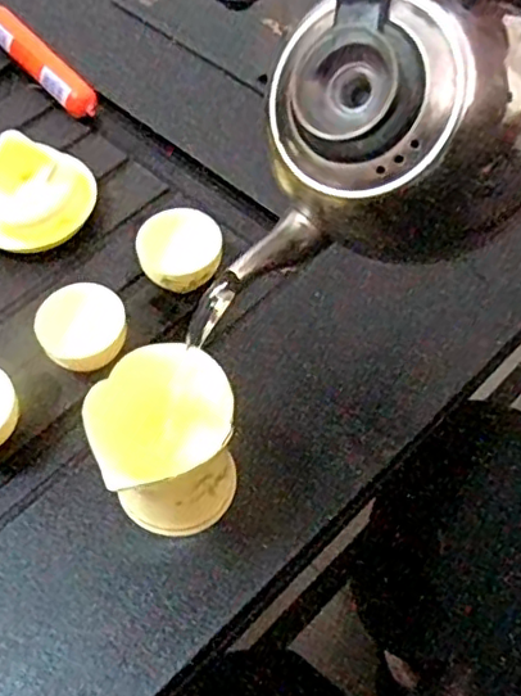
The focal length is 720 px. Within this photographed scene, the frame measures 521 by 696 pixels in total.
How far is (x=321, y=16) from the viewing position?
310 millimetres

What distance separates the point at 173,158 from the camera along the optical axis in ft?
2.040

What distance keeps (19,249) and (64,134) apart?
0.141 meters

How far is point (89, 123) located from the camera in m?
0.642

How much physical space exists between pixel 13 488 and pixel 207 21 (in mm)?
497

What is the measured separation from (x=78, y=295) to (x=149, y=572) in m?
0.187

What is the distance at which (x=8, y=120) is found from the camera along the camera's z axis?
0.636 meters

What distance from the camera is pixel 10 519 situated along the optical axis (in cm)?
43.9

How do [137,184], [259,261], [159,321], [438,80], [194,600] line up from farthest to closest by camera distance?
[137,184] > [159,321] > [194,600] > [259,261] > [438,80]

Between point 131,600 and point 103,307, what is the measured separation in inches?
7.45

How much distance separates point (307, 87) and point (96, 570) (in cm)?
29.4

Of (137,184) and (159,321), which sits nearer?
(159,321)

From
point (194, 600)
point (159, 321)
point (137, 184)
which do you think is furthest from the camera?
point (137, 184)

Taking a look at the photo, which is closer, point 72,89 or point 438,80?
point 438,80

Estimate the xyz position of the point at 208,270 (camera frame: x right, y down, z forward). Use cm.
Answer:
(-3.8, -5.3, 50.6)

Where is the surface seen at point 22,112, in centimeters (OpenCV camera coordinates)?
(-21.4, -20.9, 64.2)

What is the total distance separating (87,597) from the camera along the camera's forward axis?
16.30 inches

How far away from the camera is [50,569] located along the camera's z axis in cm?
42.2

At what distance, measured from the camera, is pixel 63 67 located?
0.641 m

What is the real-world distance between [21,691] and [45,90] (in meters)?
0.506

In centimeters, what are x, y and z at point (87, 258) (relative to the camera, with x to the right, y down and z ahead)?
(-13.5, -6.8, 55.5)

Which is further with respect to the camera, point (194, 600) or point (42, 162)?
point (42, 162)

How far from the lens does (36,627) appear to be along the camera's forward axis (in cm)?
40.3
